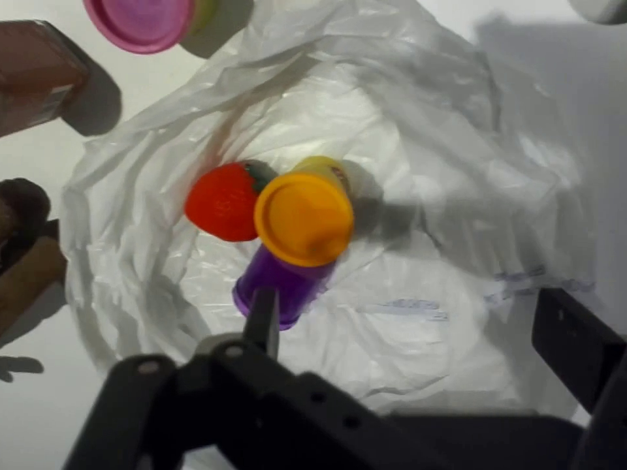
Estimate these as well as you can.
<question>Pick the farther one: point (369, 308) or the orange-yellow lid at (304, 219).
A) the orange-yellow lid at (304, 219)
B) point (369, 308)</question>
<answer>B)</answer>
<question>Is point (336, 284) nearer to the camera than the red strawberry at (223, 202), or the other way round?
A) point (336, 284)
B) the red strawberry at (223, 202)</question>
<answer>B)</answer>
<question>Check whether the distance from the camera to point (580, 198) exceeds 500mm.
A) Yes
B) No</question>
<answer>B)</answer>
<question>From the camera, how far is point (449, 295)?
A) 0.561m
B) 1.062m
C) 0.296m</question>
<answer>C)</answer>
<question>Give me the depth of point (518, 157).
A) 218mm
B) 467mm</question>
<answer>A)</answer>
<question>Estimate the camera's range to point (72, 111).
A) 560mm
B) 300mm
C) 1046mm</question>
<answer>B)</answer>
